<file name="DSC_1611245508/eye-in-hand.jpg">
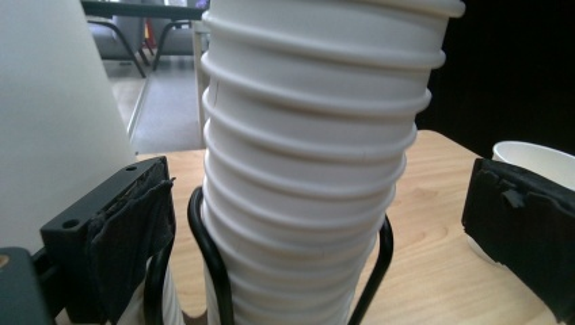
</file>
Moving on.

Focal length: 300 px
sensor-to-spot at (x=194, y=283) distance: 25.4 centimeters
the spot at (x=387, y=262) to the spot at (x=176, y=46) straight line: 339.3 centimeters
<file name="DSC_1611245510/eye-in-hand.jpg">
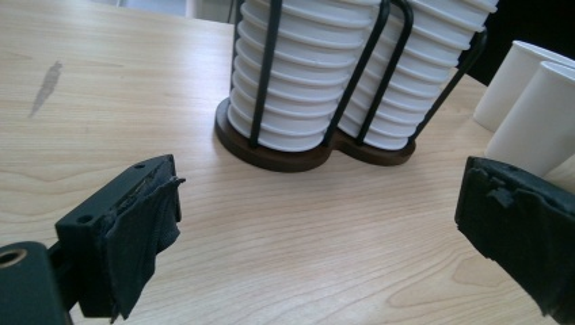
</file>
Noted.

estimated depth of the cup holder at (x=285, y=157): 22.6 centimeters
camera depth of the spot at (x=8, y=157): 17.6 centimeters
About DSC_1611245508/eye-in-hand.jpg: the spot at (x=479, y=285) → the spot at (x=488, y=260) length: 4.1 centimeters
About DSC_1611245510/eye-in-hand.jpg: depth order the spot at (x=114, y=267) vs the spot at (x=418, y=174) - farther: the spot at (x=418, y=174)
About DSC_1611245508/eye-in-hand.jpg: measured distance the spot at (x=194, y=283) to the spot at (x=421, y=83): 24.1 centimeters
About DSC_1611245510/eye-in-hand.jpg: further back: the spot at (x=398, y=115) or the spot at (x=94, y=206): the spot at (x=398, y=115)
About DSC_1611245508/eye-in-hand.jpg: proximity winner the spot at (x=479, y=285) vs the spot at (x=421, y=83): the spot at (x=421, y=83)
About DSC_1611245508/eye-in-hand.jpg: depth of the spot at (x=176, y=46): 305.7 centimeters
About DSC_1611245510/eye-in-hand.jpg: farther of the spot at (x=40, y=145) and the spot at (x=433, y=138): the spot at (x=433, y=138)
